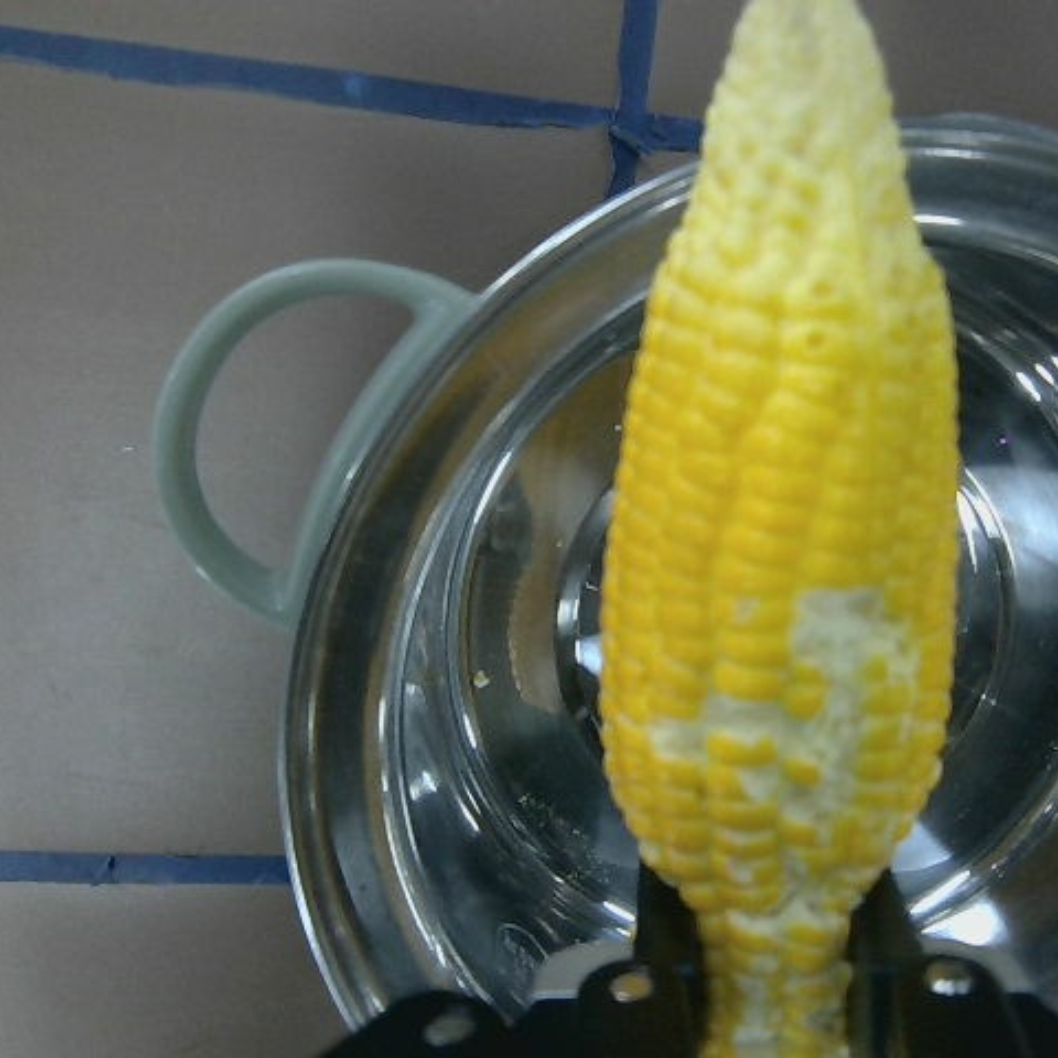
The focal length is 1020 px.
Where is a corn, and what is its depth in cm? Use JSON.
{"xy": [783, 567], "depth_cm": 12.9}
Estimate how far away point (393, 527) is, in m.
0.186
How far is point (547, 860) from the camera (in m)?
0.271
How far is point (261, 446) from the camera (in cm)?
30.0
